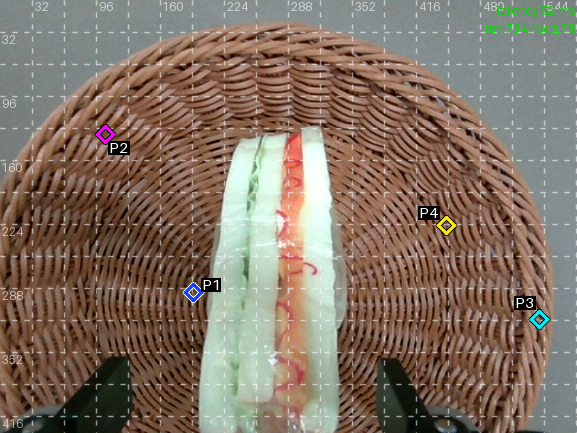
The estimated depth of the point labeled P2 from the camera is 215 mm.
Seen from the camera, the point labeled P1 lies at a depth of 252 mm.
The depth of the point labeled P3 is 209 mm.
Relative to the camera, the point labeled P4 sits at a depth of 240 mm.
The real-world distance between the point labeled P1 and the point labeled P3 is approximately 189 mm.
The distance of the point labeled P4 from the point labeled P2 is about 192 mm.
